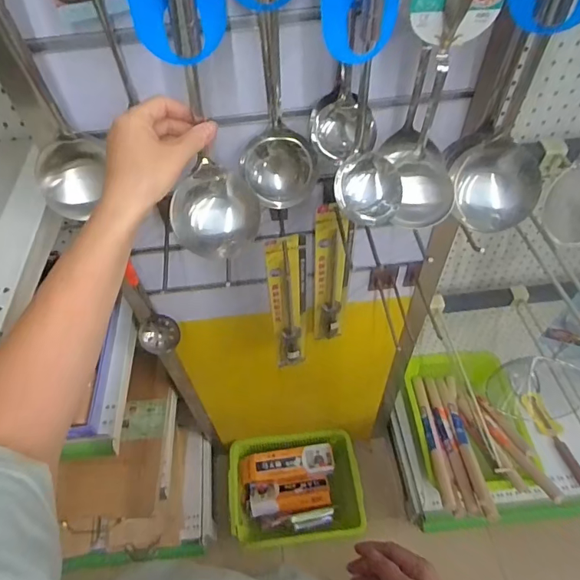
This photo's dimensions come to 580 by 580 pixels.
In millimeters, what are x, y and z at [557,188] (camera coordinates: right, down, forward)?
(321, -123, 539)

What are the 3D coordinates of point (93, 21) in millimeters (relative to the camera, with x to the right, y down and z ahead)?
(-182, -249, 395)

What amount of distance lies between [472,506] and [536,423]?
408 mm

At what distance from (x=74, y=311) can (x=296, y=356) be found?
47.7cm

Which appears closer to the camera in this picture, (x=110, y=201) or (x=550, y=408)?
(x=110, y=201)

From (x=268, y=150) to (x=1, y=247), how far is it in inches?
13.00

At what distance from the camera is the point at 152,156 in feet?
1.171

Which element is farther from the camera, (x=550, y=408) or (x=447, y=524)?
(x=550, y=408)

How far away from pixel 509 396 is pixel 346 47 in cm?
123.5

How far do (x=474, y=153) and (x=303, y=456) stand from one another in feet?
3.588

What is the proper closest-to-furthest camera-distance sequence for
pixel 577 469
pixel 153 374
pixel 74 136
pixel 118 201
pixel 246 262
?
pixel 118 201, pixel 74 136, pixel 246 262, pixel 153 374, pixel 577 469

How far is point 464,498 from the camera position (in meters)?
1.081

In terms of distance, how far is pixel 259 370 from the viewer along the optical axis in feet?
4.263

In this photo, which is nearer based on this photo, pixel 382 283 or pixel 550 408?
pixel 382 283

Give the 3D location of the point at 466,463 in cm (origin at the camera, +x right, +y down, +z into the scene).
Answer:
(44.1, 43.2, 114.0)

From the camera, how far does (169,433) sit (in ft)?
3.374

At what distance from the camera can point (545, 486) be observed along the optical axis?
112.6 centimetres

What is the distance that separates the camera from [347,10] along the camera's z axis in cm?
30.8

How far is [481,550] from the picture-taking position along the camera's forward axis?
4.334 feet

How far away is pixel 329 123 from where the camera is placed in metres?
0.478

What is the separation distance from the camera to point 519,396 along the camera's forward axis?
1320mm

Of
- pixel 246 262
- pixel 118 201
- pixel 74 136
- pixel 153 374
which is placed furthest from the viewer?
pixel 153 374

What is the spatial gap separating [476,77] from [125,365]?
685mm
